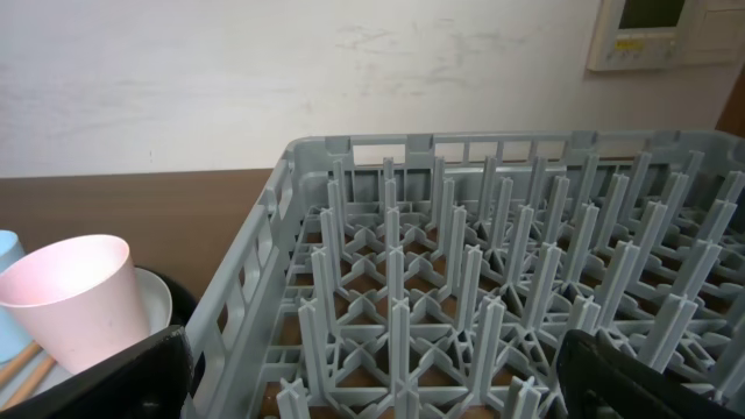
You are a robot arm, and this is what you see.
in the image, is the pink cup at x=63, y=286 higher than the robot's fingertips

Yes.

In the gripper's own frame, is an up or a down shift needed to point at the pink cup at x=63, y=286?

Down.

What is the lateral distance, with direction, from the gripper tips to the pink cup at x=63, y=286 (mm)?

233 millimeters to the left.

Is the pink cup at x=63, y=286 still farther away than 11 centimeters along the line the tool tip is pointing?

Yes.

